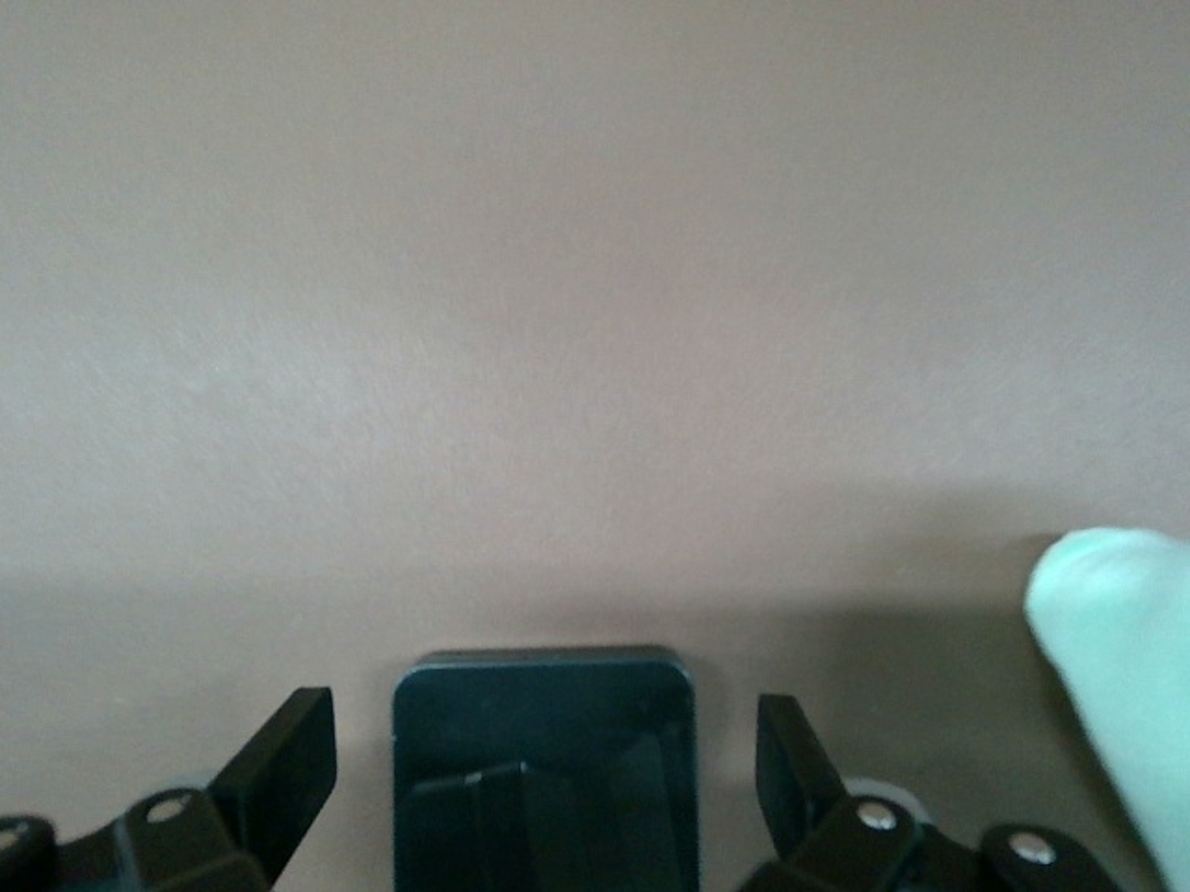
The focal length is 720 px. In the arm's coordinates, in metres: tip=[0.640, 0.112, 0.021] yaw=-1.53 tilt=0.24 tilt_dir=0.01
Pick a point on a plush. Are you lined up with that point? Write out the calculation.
Plush: at (1116, 649)
Going straight down, the gripper lands at: (555, 695)
Error right in the picture ≈ 0.123 m
Error up in the picture ≈ 0.012 m
Picture right, in the arm's axes = (cos(yaw), sin(yaw)) = (cos(-1.53), sin(-1.53)) = (0.041, -0.999)
Picture up, in the arm's axes = (-sin(yaw), cos(yaw)) = (0.999, 0.041)
Move = error right × picture right + error up × picture up = 0.123 × (0.041, -0.999) + 0.012 × (0.999, 0.041) = (0.017, -0.122) m
New position = tip + move = (0.640, 0.112) + (0.017, -0.122) = (0.657, -0.010) m
Distance to move = √(0.017² + (-0.122)²) = 0.123 m
Lined up (within 0.02 m)? 0.123 ≥ 0.02, so no
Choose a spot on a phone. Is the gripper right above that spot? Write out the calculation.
Phone: at (543, 744)
Going straight down, the gripper lands at: (555, 695)
Error right in the picture ≈ -0.003 m
Error up in the picture ≈ -0.013 m
Picture right, in the arm's axes = (cos(yaw), sin(yaw)) = (cos(-1.53), sin(-1.53)) = (0.041, -0.999)
Picture up, in the arm's axes = (-sin(yaw), cos(yaw)) = (0.999, 0.041)
Move = error right × picture right + error up × picture up = -0.003 × (0.041, -0.999) + (-0.013) × (0.999, 0.041) = (-0.013, 0.002) m
New position = tip + move = (0.640, 0.112) + (-0.013, 0.002) = (0.627, 0.114) m
Distance to move = √((-0.013)² + 0.002²) = 0.013 m
Lined up (within 0.02 m)? 0.013 < 0.02, so yes
